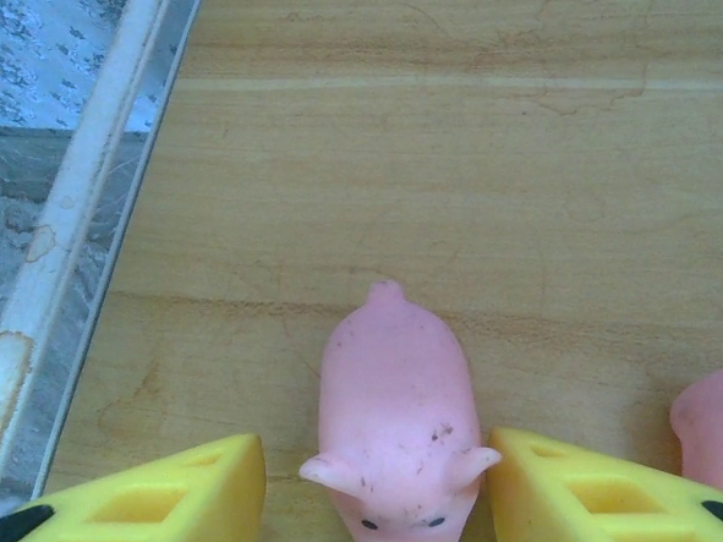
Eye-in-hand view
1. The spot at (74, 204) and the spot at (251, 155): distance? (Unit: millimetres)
48
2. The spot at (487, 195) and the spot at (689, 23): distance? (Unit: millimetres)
83
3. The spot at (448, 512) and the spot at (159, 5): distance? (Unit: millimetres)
141
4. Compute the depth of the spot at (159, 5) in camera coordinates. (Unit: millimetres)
129
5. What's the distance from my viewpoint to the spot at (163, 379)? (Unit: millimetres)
116
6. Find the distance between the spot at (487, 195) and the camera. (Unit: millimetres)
124
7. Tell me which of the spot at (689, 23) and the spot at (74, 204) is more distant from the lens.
spot at (689, 23)
